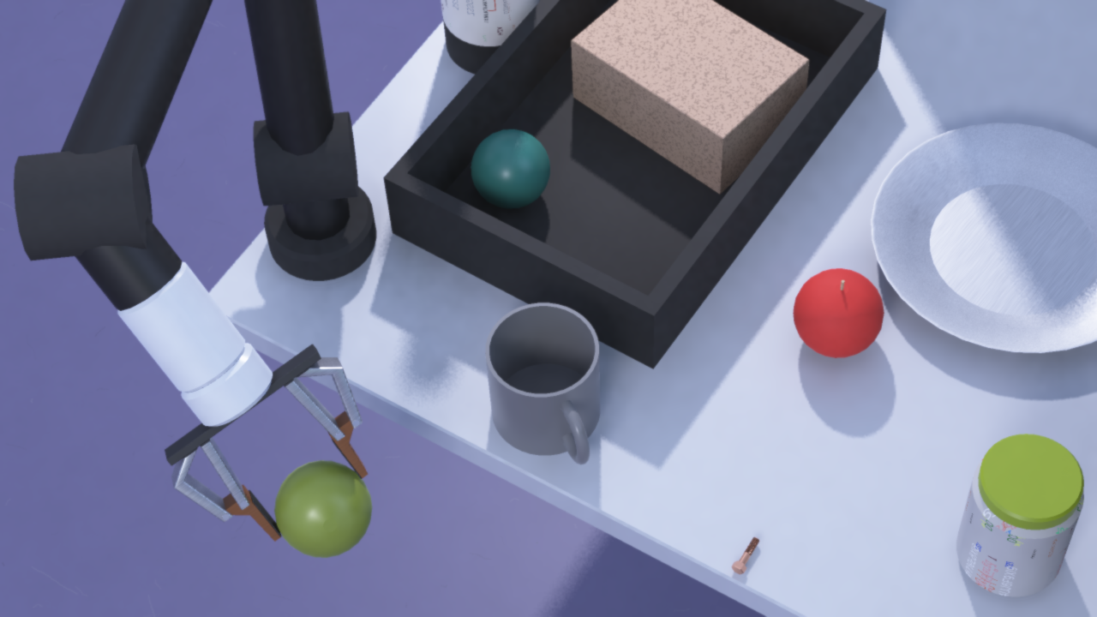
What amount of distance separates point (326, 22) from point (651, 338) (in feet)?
4.551

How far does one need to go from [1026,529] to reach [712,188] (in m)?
0.446

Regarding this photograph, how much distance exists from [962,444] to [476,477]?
941 millimetres

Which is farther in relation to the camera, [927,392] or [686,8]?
[686,8]

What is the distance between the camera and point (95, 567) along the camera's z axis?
7.798 feet

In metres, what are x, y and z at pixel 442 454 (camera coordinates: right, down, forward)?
(-0.127, 0.176, 2.449)

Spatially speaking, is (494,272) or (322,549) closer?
(322,549)

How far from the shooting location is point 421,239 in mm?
1705

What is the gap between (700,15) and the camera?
1753mm

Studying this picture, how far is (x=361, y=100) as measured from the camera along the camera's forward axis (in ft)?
9.116

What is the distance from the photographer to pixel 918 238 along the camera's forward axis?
1.695 metres

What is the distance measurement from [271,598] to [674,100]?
0.926m

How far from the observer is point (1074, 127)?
1768 millimetres

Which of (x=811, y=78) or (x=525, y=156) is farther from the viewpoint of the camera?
(x=811, y=78)

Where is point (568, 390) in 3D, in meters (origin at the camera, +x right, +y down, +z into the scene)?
(0.015, 0.061, 1.528)

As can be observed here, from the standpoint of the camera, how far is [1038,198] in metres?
1.719

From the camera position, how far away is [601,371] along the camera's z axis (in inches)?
64.50
